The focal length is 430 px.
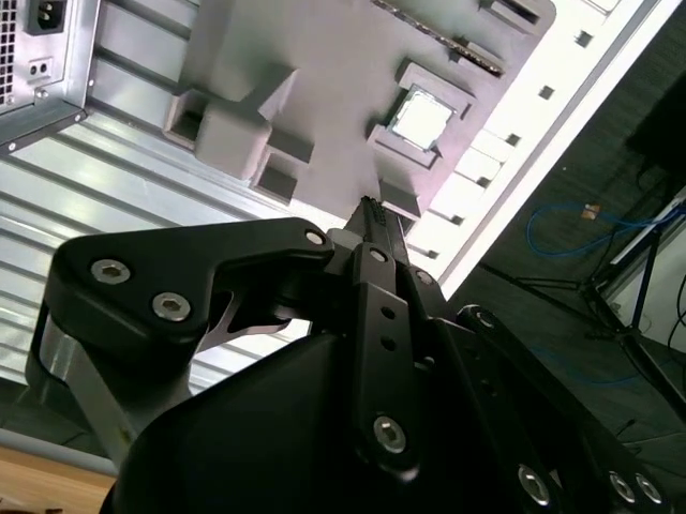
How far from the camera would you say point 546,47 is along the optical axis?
29.7 cm

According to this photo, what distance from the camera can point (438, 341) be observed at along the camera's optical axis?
10.0cm

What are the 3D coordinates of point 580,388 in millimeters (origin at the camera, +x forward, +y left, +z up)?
(1699, -963, -545)

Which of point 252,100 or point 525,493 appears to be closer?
point 525,493

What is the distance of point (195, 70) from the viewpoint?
310mm

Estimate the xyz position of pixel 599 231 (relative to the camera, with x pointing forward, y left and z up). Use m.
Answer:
(1.322, -0.810, 0.068)

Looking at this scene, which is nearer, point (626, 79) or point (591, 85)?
point (591, 85)

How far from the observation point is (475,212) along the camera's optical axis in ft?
1.21

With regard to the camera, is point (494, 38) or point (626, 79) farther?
point (626, 79)

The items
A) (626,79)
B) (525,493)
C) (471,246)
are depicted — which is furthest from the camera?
(626,79)

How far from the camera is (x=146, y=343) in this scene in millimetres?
70

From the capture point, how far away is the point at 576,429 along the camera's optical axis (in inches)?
3.58

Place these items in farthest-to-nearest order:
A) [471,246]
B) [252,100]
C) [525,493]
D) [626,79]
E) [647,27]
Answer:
[626,79] > [471,246] > [647,27] > [252,100] > [525,493]

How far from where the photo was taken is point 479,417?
0.252ft

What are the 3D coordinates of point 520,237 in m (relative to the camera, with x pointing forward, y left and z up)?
(1.344, -0.567, 0.052)

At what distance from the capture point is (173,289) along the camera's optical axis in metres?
0.08

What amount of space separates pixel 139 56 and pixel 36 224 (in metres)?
0.20

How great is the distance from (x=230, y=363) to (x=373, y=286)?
412 mm

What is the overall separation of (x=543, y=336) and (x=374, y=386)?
1670mm

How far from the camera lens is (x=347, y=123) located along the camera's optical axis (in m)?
0.33

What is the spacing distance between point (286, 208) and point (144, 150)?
0.414 ft

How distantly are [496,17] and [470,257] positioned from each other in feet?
0.65

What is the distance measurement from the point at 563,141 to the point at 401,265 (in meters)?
0.27
